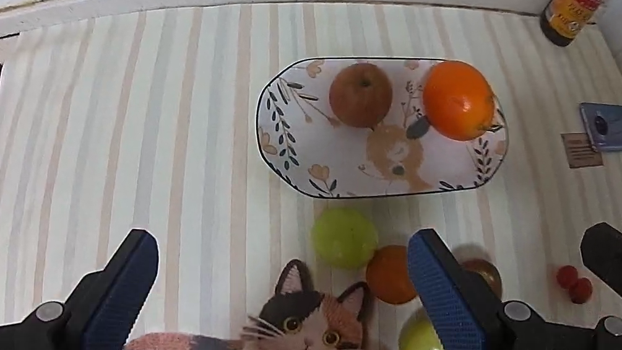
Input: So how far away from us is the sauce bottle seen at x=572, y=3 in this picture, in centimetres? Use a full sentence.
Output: From the viewpoint of this photo, the sauce bottle seen at x=572, y=3 is 39.6 cm away.
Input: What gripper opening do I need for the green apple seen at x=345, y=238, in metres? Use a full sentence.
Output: A grasp on the green apple seen at x=345, y=238 requires a jaw opening of about 0.057 m.
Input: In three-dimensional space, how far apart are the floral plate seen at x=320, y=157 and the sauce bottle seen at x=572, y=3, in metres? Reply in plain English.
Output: Straight-line distance, the floral plate seen at x=320, y=157 to the sauce bottle seen at x=572, y=3: 0.420 m.
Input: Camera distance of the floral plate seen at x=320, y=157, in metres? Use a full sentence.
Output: The depth of the floral plate seen at x=320, y=157 is 0.385 m.
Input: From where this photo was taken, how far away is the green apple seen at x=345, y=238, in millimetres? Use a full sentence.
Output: Along the camera's viewing axis, the green apple seen at x=345, y=238 is 309 mm out.
